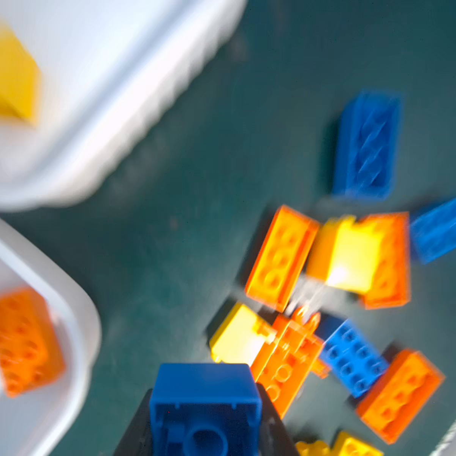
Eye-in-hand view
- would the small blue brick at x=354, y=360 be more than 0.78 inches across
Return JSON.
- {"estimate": true}
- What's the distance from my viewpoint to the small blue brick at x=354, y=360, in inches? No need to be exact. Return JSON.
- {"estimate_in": 8}
